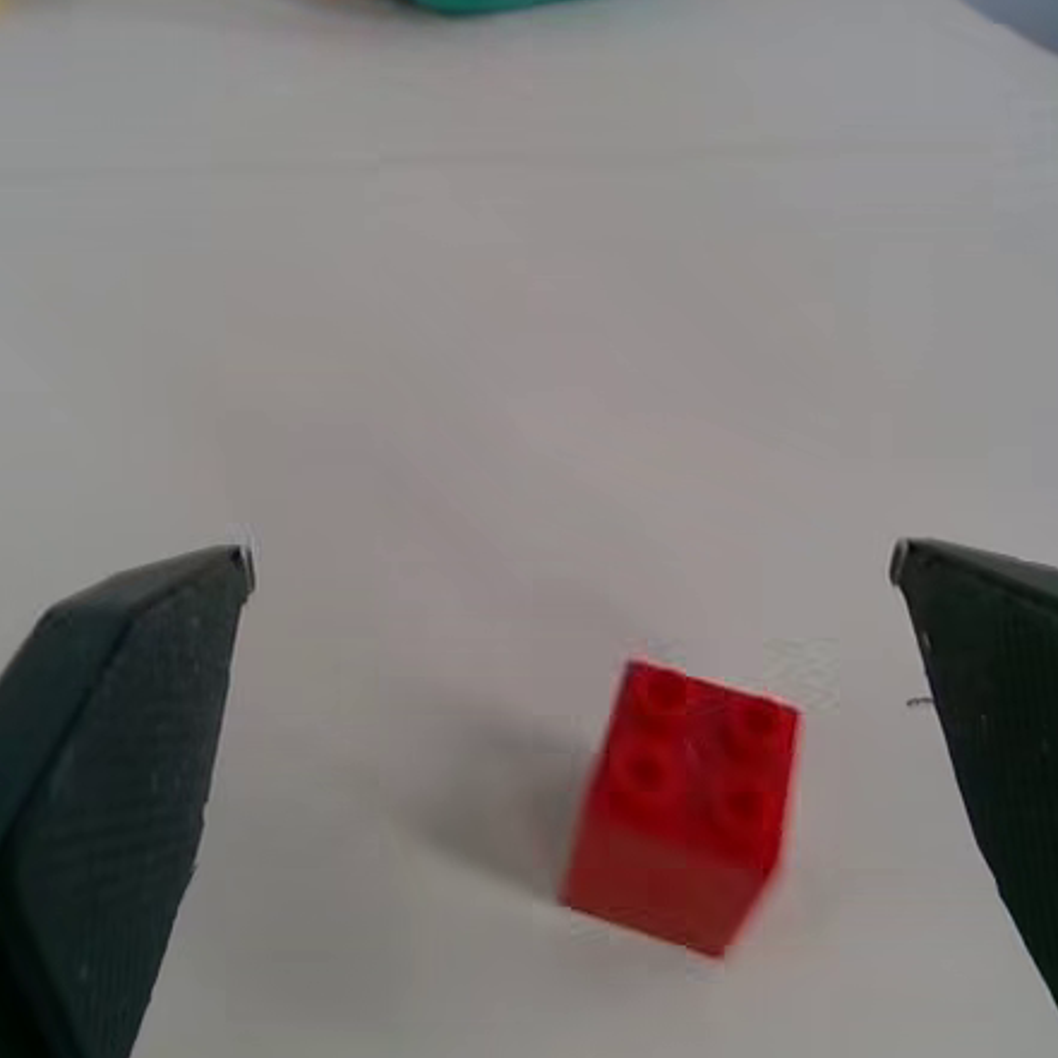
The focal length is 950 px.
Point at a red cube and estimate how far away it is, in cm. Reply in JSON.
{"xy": [680, 836], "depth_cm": 13.5}
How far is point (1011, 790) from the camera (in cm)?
7.9
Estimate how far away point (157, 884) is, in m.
0.075
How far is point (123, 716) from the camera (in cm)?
7.1
